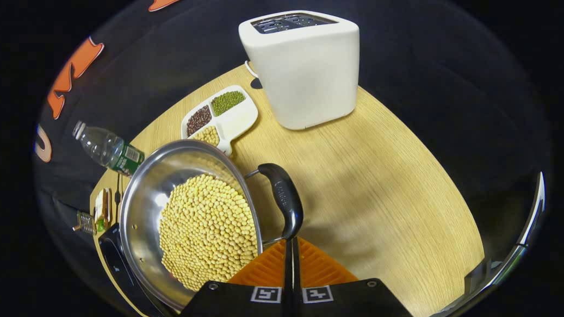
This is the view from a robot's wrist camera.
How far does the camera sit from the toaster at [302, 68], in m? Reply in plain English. It's about 0.139 m away.
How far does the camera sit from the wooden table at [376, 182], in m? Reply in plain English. It's about 0.174 m away.
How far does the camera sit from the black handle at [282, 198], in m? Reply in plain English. It's about 0.132 m away.
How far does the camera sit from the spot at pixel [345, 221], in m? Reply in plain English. It's about 0.163 m away.
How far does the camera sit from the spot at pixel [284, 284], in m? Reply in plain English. It's about 0.069 m away.
